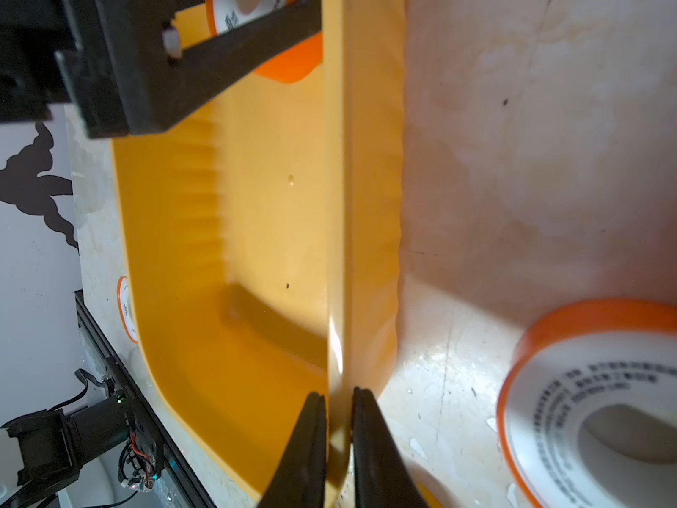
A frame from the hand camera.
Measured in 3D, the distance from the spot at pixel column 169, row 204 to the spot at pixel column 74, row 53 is 12.6 cm.
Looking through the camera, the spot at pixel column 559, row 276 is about 9.9 cm away.
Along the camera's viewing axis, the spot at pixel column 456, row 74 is 10.7 cm out.
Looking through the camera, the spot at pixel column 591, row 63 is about 8.5 cm away.
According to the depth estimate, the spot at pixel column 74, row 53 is 6.8 cm from the camera.
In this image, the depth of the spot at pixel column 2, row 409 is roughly 59.1 cm.
